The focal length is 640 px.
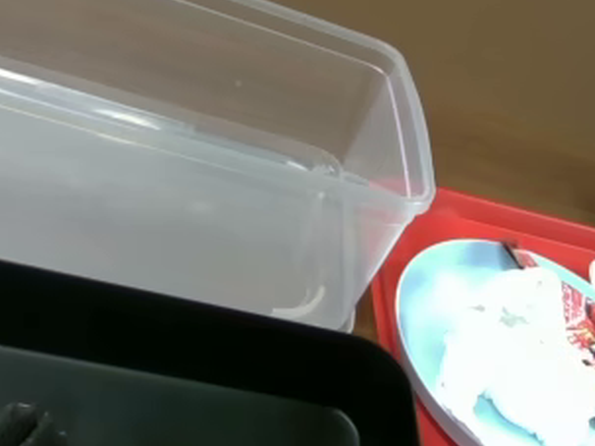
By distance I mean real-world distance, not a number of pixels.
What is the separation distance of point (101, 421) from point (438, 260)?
22.2cm

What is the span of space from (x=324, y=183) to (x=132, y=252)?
0.096 metres

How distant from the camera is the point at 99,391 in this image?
278 millimetres

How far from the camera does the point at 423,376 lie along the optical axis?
33.3cm

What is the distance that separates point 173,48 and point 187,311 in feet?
0.675

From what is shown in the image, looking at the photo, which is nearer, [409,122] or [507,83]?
[409,122]

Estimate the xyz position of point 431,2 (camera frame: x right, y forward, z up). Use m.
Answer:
(0.121, 0.564, 0.200)

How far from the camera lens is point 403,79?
373mm

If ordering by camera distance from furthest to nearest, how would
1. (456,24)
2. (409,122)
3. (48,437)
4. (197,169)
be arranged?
(456,24) → (409,122) → (197,169) → (48,437)

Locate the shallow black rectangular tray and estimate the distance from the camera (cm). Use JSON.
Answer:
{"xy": [136, 429], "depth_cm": 26.9}

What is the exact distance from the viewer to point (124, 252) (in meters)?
0.297

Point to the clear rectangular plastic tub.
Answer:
[77, 114]

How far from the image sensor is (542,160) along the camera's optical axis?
24.04 inches

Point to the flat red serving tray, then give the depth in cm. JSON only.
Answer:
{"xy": [527, 221], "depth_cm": 47.9}

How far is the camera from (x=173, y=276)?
303 mm

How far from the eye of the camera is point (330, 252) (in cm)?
29.4

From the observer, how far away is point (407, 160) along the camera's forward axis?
0.315 metres

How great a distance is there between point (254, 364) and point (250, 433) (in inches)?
1.16

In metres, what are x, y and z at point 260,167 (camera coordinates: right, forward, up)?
(-0.014, 0.261, 0.022)

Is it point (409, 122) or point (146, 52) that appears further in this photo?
point (146, 52)
